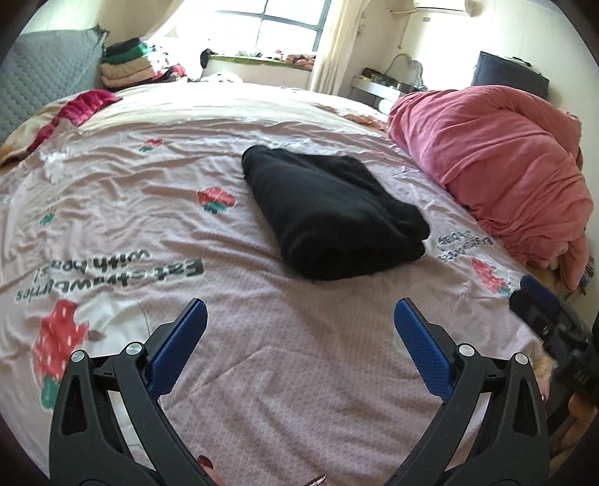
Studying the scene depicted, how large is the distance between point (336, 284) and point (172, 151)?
406 mm

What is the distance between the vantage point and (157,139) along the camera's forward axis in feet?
1.380

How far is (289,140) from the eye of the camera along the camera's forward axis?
536 mm

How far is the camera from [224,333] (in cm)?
16.9

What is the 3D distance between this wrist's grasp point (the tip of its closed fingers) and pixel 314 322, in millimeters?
74

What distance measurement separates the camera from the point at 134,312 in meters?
0.156

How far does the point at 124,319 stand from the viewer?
5.80 inches

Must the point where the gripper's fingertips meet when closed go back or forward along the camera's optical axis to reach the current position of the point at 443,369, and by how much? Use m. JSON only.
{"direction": "back", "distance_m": 0.071}

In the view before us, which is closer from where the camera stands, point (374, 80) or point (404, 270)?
point (404, 270)

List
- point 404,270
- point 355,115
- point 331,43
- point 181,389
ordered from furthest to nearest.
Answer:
point 331,43, point 355,115, point 404,270, point 181,389

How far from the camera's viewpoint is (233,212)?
299 mm

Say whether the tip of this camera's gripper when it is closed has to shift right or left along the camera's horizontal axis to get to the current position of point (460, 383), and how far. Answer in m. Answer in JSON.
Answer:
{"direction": "right", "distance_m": 0.049}

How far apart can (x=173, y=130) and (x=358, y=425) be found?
63.4 cm

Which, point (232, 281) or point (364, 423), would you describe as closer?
point (364, 423)

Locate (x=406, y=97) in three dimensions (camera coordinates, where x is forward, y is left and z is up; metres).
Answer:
(0.721, -0.426, 0.562)

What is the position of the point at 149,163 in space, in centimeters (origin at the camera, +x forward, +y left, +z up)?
(34.0, 27.3, 13.8)

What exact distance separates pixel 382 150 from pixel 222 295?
0.651 metres

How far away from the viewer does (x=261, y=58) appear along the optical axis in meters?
2.106

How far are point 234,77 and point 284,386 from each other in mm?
2669

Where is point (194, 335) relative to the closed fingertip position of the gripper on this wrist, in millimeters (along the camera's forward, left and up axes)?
(-39, 48, -10)

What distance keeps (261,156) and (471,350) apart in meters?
0.327

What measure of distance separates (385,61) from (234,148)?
330.3 centimetres

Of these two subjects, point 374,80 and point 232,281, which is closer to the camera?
point 232,281

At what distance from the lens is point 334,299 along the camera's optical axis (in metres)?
0.213

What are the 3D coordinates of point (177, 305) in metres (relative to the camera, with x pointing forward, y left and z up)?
(0.177, 0.107, -0.059)

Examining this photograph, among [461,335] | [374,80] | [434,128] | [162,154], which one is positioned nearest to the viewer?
[461,335]

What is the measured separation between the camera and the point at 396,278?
25.0 cm
